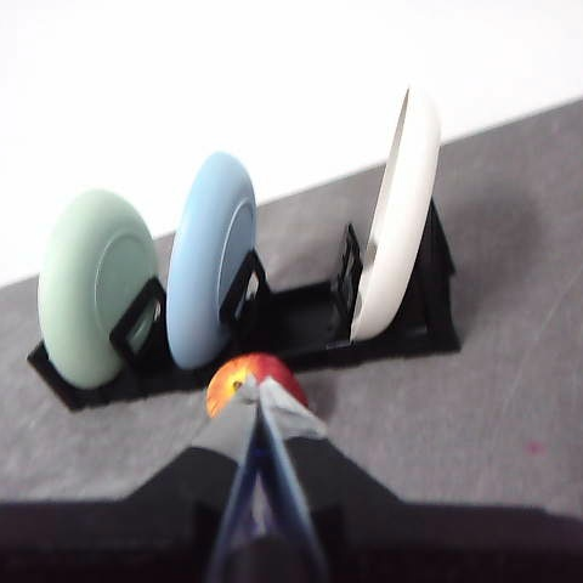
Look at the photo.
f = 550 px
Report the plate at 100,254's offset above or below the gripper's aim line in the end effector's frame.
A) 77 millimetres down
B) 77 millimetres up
A
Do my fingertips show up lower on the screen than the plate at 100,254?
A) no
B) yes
B
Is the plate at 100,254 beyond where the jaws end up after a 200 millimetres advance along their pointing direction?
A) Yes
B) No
A
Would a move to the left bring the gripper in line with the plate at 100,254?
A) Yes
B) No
A
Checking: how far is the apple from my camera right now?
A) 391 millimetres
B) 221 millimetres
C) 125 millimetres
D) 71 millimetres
A
